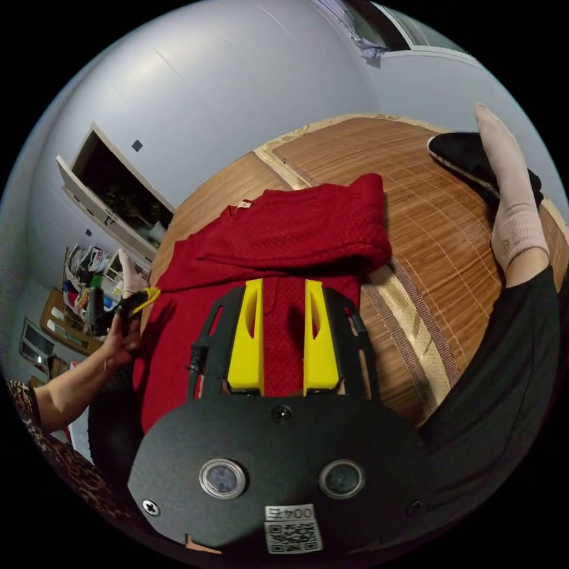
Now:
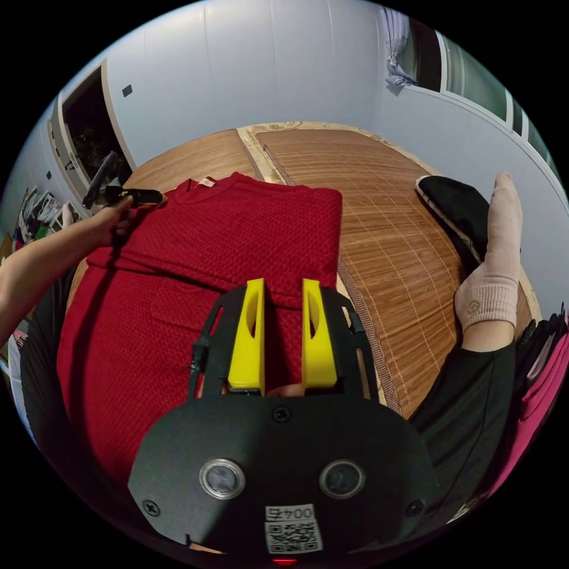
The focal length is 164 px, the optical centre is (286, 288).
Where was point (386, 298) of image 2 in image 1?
[421, 257]
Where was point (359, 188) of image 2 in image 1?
[377, 170]
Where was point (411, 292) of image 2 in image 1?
[445, 248]
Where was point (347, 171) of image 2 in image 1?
[362, 158]
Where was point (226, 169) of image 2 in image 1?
[258, 189]
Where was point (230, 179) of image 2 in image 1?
[263, 197]
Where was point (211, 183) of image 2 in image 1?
[248, 204]
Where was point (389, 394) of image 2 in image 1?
[440, 345]
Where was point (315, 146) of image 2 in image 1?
[328, 145]
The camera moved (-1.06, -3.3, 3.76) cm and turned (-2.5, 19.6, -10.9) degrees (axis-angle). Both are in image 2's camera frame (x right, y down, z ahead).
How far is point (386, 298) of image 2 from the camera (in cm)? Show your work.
Same point in image 1: (421, 257)
Lens distortion: too large to triangulate
Estimated depth ≈ 18.7 cm
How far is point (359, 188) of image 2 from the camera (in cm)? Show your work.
Same point in image 1: (377, 170)
Lens distortion: too large to triangulate
Estimated depth ≈ 31.6 cm
